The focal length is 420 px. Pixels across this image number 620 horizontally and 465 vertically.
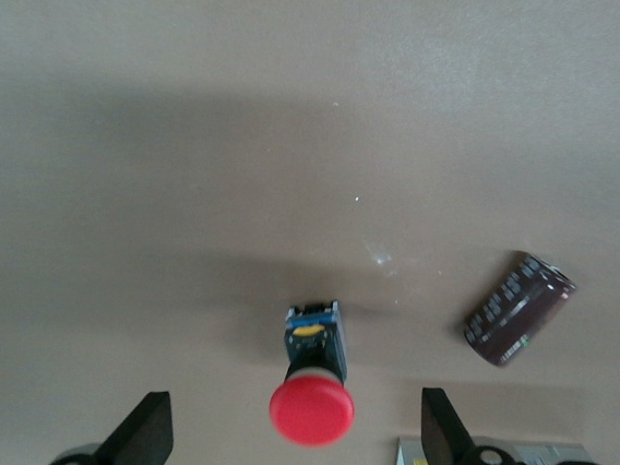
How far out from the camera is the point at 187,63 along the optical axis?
21.2 centimetres

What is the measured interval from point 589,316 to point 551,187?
0.09m

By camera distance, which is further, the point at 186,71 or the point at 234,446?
the point at 234,446

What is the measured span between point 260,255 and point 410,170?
97 mm

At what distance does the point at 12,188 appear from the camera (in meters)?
0.24

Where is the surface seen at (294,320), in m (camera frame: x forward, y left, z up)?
(0.235, 0.009, -0.049)

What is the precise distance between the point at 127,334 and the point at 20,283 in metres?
0.07

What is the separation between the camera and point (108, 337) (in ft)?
0.88

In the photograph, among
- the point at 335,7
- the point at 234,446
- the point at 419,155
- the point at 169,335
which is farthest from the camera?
the point at 234,446

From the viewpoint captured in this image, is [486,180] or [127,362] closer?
[486,180]

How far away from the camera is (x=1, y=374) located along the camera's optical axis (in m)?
0.28

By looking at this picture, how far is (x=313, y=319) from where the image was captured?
233 mm

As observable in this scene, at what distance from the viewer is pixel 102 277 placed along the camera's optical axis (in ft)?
0.83

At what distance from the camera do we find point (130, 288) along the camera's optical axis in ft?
0.84

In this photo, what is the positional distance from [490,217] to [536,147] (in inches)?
1.68

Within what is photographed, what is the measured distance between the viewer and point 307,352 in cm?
21.2

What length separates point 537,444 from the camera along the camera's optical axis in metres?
0.28

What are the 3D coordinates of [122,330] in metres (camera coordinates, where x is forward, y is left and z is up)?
(0.266, 0.117, -0.061)

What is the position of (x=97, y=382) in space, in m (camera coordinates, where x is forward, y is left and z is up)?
(0.281, 0.140, -0.099)

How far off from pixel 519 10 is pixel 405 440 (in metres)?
0.27

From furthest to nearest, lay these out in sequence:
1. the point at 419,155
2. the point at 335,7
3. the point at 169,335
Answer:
the point at 169,335 > the point at 419,155 > the point at 335,7

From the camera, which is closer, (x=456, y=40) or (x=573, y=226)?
(x=456, y=40)

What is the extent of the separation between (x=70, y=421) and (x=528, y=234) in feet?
1.06
